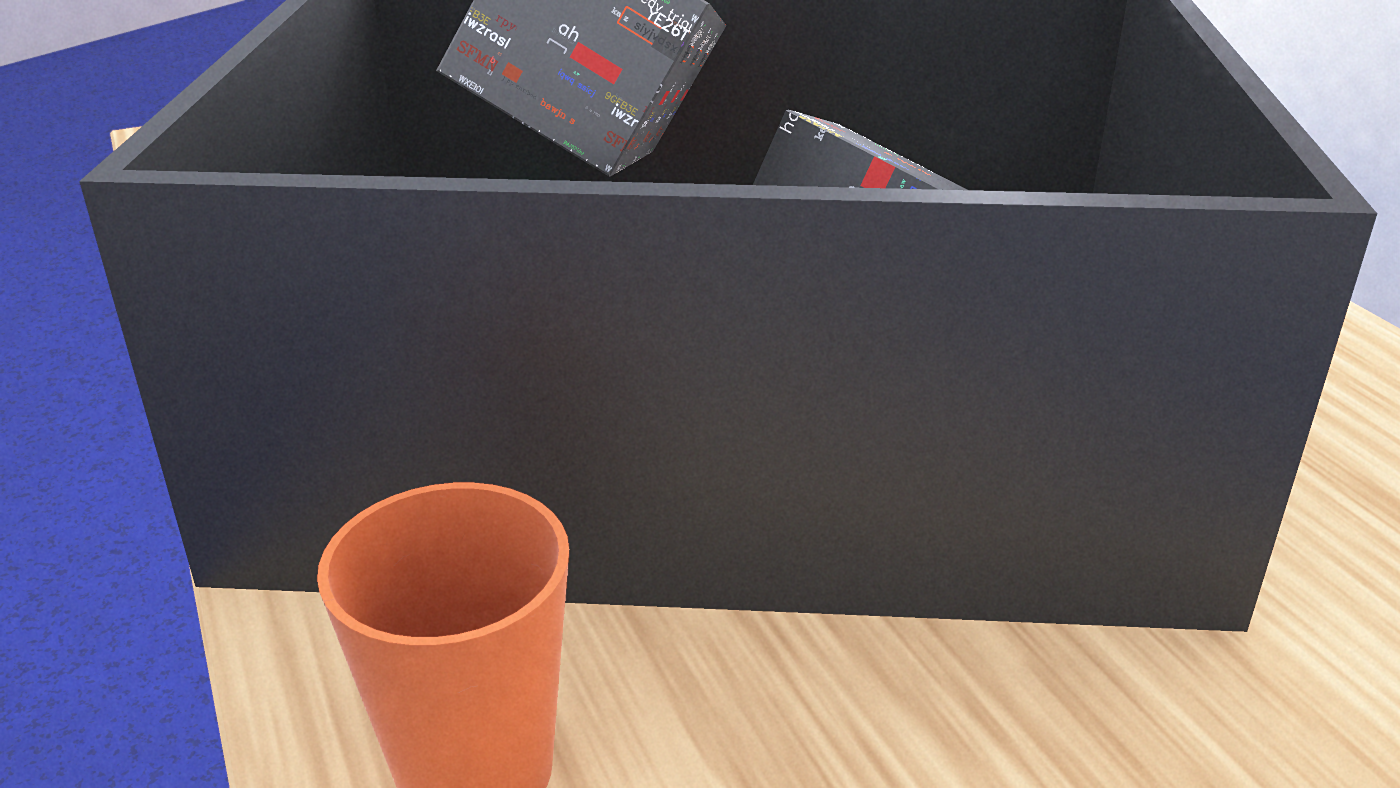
How far is the cup at (446, 587) located from the box at (585, 68)?
[1] 19.8 cm
[2] 13.8 cm
[3] 28.3 cm
Answer:
1
Say whether pixel (1364, 686) is located less than 100 cm from the camera that shot this.
[1] Yes
[2] No
Answer:
1
how far apart pixel (555, 424) and pixel (46, 283)
[1] 241.5 cm
[2] 479.9 cm
Answer:
1
Range to the cup at (446, 587)?
[1] 28.1 cm
[2] 41.9 cm
Answer:
2
the box at (585, 68) further than 90 cm from cam
[1] No
[2] Yes
Answer:
1
How far from the camera would you say pixel (695, 627) is?
[1] 21.1 cm
[2] 31.9 cm
[3] 48.2 cm
[4] 14.0 cm
Answer:
3
Pixel (555, 424) and pixel (787, 23): which is further from the camera?
[1] pixel (555, 424)
[2] pixel (787, 23)
Answer:
2
